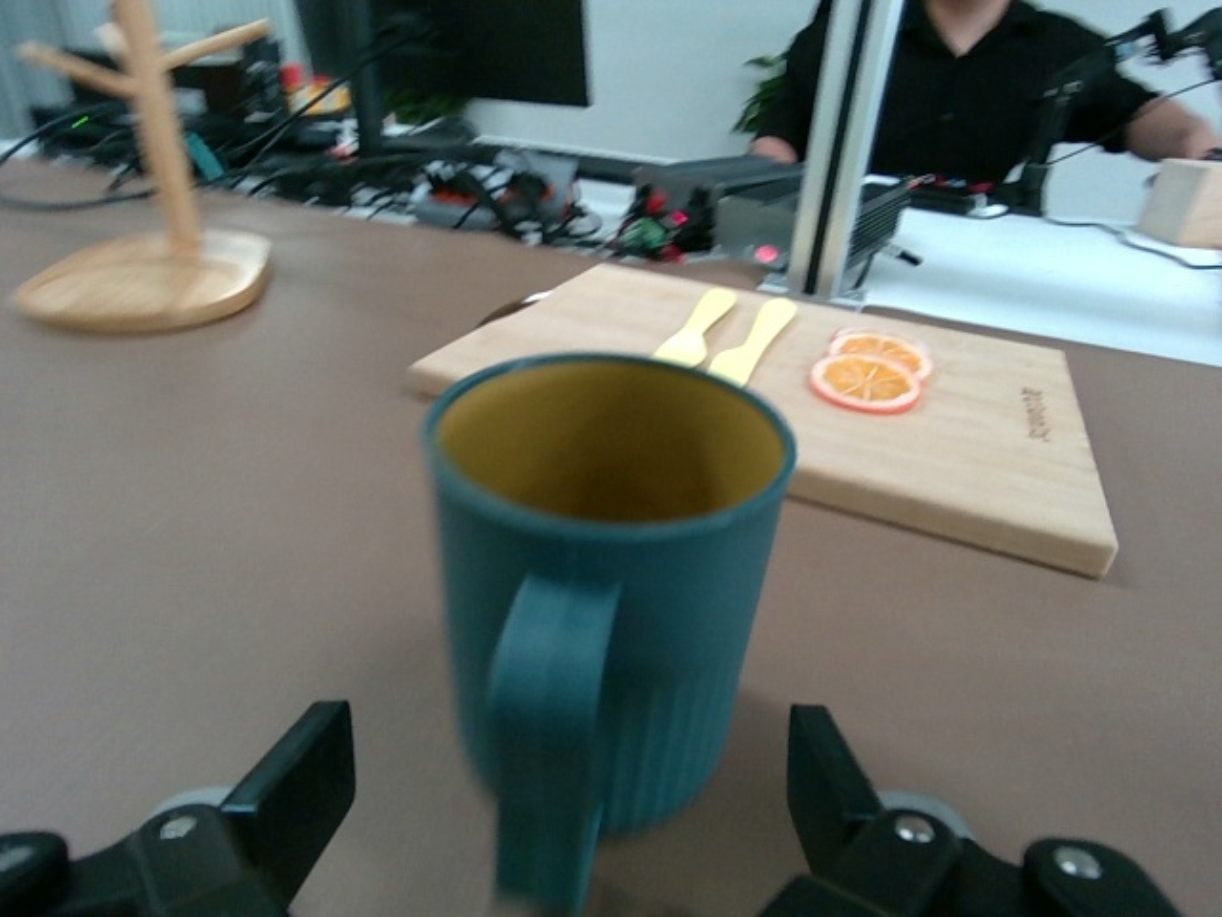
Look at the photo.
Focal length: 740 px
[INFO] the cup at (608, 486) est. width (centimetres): 6.9
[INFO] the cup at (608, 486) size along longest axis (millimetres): 118
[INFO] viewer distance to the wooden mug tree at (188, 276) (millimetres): 507
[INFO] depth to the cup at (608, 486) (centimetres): 21.1
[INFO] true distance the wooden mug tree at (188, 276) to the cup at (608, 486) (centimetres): 44.0
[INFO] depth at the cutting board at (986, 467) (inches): 13.0
